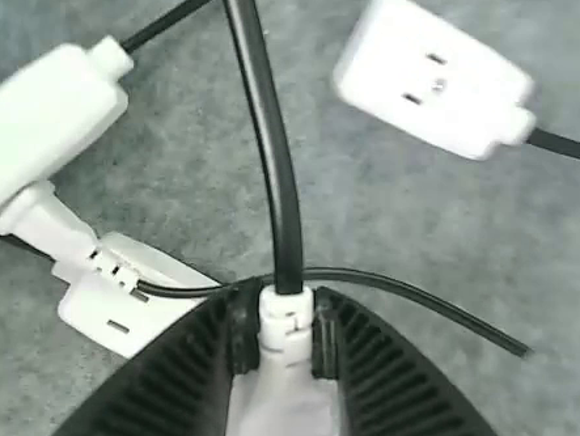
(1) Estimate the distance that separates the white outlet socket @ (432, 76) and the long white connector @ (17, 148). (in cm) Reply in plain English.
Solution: Looks like 10.7 centimetres.
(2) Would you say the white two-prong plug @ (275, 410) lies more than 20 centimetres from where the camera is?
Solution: No.
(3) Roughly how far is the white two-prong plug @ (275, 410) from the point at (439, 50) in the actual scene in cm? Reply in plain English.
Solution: roughly 10.0 centimetres
